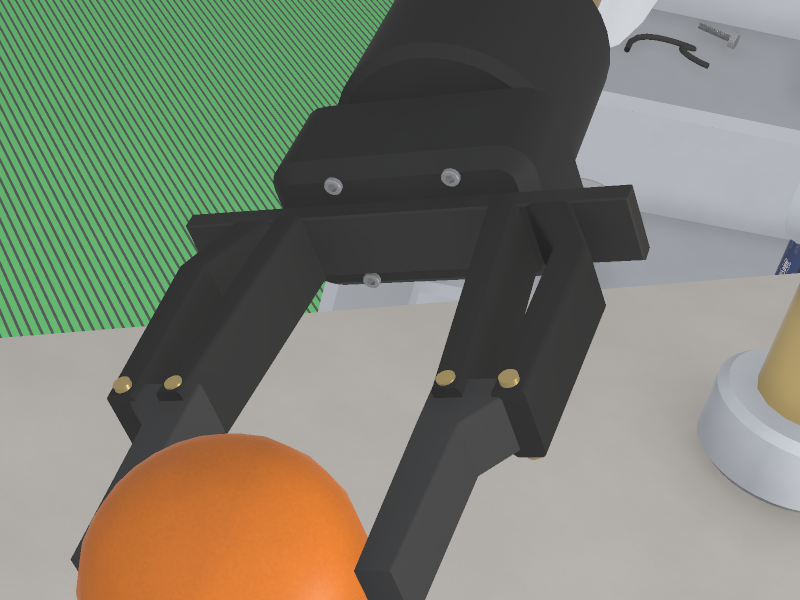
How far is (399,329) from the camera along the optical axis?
2.437 ft

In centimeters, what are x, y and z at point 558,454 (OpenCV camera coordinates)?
(6.8, 6.6, 69.3)

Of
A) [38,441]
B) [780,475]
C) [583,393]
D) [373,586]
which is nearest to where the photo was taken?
[373,586]

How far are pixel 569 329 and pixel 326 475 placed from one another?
0.07 m

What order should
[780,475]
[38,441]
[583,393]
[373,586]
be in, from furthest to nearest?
[583,393] → [780,475] → [38,441] → [373,586]

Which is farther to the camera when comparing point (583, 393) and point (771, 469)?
point (583, 393)

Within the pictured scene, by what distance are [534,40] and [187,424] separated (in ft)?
0.48

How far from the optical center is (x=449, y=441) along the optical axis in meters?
0.35

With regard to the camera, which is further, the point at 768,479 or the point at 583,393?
the point at 583,393

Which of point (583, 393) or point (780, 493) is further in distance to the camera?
point (583, 393)

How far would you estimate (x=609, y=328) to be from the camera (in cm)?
78.6

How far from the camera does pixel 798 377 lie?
68.4 centimetres

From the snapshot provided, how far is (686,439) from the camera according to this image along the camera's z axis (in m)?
0.72

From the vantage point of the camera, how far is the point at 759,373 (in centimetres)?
71.5

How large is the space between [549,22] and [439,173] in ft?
0.22

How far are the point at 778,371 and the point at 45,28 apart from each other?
2.36m

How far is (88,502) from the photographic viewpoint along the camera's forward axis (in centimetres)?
60.1

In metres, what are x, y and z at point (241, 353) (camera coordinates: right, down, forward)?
(-0.040, 0.014, 0.410)

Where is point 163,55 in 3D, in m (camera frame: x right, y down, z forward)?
(-0.421, -0.435, 2.879)

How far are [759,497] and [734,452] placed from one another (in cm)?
2.2

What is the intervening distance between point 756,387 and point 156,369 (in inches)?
14.70

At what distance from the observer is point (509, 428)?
0.36 metres

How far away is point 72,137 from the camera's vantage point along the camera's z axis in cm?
257.1
